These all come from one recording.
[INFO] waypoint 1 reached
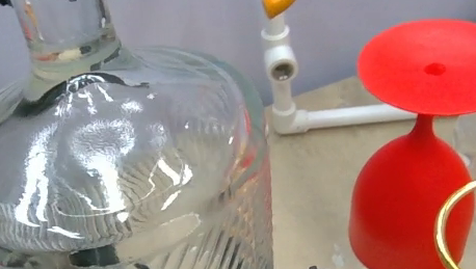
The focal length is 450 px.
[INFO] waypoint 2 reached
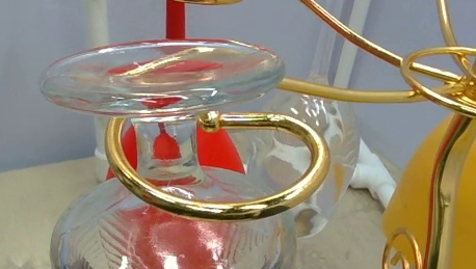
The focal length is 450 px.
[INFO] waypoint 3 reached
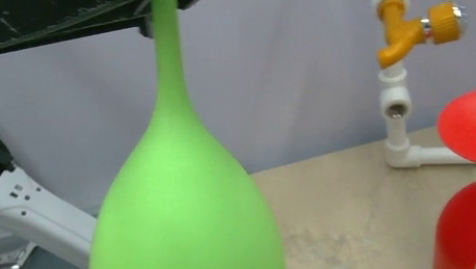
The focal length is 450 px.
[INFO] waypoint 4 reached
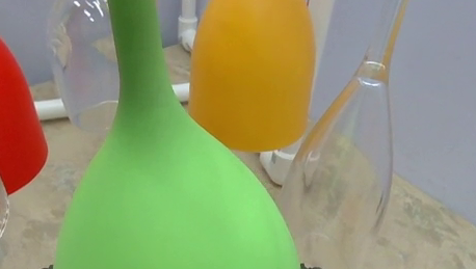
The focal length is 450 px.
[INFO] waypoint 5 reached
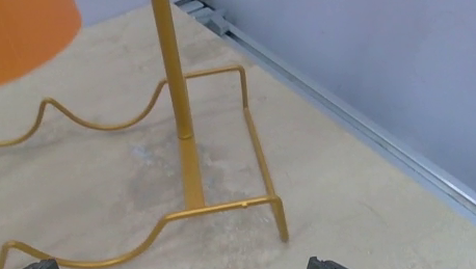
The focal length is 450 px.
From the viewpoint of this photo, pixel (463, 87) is 14 inches away.
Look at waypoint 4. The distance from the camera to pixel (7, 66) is 9 inches.
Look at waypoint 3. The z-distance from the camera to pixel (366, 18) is 27 inches.
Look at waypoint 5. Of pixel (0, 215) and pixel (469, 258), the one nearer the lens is pixel (469, 258).
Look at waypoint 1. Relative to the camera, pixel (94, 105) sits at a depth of 3 inches.
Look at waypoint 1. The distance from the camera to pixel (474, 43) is 10 inches.
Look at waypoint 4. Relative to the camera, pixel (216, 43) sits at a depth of 11 inches.
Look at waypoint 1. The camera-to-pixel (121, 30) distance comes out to 24 inches.
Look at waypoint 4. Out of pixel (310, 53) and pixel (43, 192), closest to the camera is pixel (310, 53).
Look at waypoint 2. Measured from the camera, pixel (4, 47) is 21 inches away.
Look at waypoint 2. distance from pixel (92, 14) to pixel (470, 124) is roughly 15 inches
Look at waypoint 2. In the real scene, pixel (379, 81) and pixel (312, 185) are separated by 26 inches, point to point.
